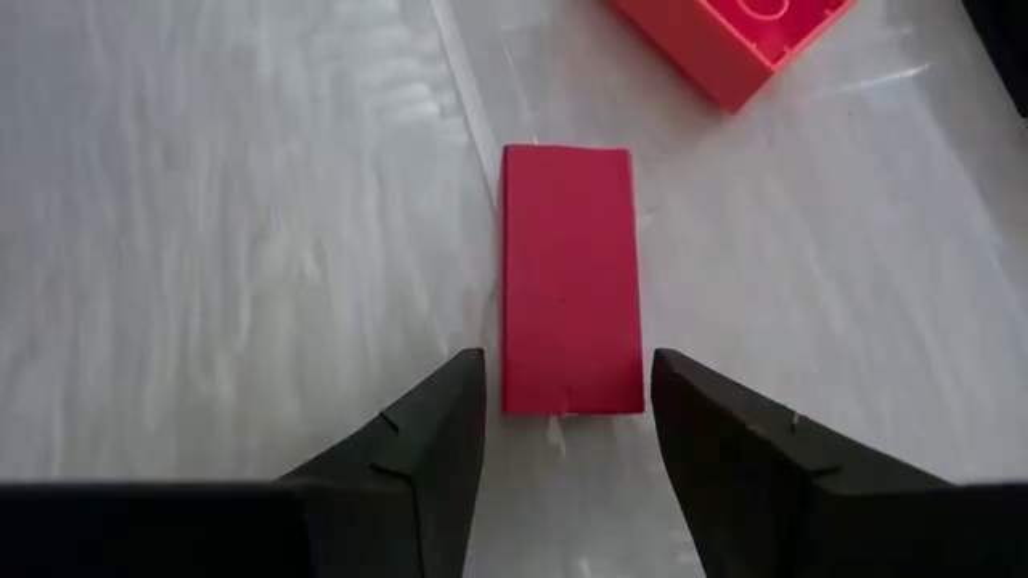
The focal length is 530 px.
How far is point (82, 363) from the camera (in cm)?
11.8
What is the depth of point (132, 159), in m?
0.129
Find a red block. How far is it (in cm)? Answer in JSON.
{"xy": [572, 334], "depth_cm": 11.1}
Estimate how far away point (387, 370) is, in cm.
12.3
